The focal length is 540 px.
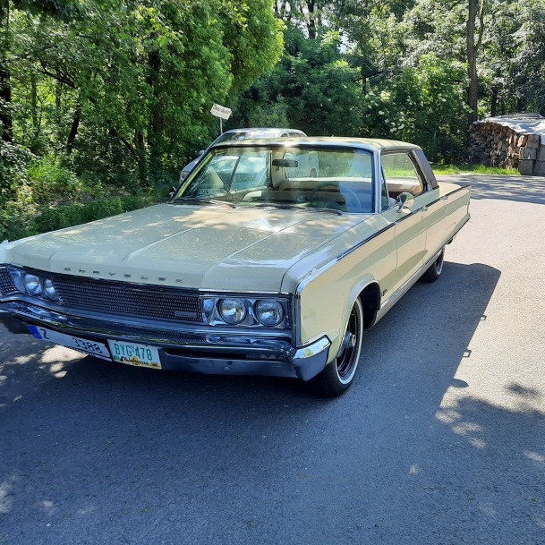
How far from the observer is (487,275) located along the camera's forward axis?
258 inches

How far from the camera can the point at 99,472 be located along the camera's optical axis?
287cm

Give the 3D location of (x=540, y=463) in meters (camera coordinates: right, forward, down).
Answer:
(1.46, 2.89, 1.04)

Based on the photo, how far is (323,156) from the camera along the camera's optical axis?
4578mm

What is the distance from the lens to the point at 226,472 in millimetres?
2845

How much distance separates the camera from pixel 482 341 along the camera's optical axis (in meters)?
4.56

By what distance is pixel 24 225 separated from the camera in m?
8.35

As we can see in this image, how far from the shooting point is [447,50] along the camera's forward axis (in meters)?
26.8

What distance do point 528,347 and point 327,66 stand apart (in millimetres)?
20682

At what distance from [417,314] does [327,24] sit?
1287 inches

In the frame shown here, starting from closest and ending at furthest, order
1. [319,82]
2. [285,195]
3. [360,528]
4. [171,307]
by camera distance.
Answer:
[360,528] → [171,307] → [285,195] → [319,82]

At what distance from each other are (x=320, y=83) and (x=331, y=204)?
1974 centimetres

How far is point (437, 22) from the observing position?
91.8 ft

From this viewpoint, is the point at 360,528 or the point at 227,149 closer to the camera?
the point at 360,528

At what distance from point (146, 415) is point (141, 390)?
1.10ft

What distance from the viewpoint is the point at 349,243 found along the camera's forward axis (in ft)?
11.4

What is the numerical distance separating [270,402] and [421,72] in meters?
24.8

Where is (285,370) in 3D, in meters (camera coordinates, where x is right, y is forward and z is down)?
(0.07, 2.94, 0.53)

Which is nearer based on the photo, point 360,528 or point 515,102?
point 360,528

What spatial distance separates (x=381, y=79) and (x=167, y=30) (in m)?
19.8

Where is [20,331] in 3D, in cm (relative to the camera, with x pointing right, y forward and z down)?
(-169, 364, 40)

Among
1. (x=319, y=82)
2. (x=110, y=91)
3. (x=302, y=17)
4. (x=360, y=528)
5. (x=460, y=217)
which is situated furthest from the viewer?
(x=302, y=17)

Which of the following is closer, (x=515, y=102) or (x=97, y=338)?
(x=97, y=338)
